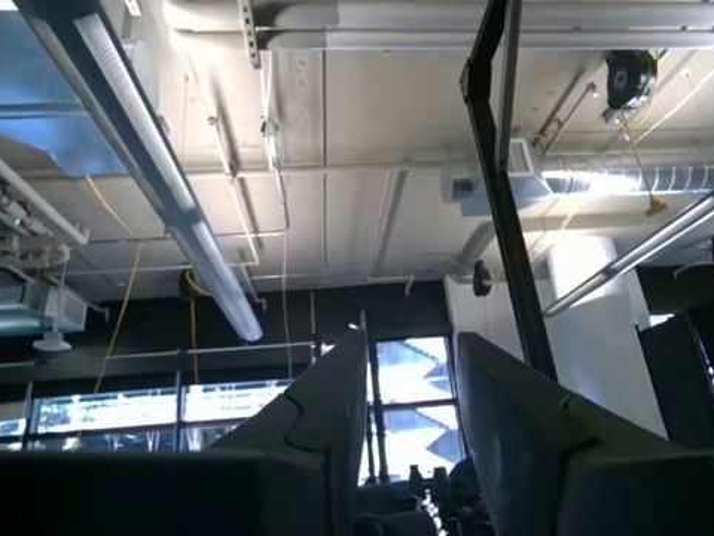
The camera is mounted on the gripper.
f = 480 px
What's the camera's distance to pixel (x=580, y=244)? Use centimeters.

about 383.8 cm

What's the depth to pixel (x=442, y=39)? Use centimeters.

about 192.6 cm

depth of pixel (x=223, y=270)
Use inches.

about 112.0 in

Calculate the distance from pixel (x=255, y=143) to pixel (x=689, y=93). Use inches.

about 100.0 in

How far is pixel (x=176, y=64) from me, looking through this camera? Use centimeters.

about 228.2 cm

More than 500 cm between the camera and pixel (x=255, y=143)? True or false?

false

